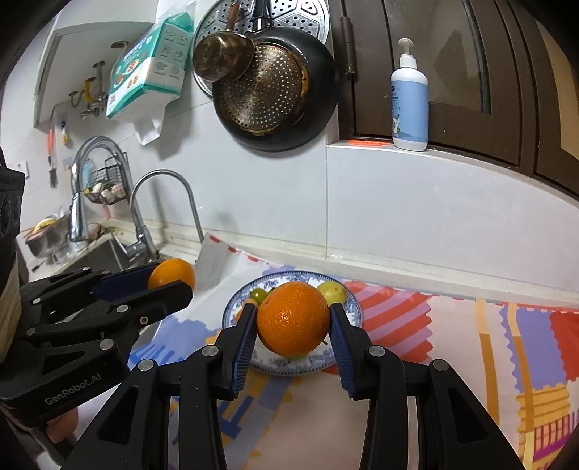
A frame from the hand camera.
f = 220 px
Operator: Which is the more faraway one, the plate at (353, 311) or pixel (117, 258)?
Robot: pixel (117, 258)
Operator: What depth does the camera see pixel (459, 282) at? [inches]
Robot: about 12.4 in
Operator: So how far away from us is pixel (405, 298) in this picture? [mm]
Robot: about 351 mm
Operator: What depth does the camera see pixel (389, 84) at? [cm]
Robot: about 27.6 cm
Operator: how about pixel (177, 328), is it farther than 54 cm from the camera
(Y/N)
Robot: N
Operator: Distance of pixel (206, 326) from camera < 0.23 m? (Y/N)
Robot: N
